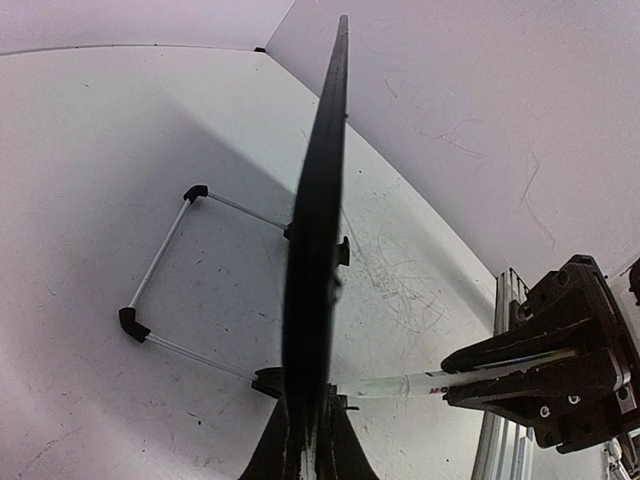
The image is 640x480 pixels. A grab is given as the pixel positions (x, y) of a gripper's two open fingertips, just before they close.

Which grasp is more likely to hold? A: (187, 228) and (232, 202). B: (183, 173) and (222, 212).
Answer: B

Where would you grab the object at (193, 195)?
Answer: [[161, 203], [225, 190]]

